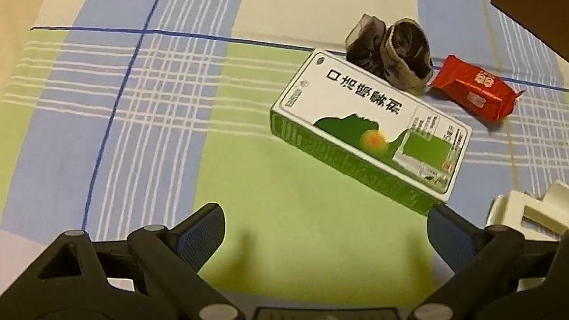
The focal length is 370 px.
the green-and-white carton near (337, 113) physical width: 2.4 inches
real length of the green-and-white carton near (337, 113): 4.5 inches
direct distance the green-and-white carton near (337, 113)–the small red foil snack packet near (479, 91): 4.2 inches
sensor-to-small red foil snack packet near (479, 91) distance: 9.5 inches
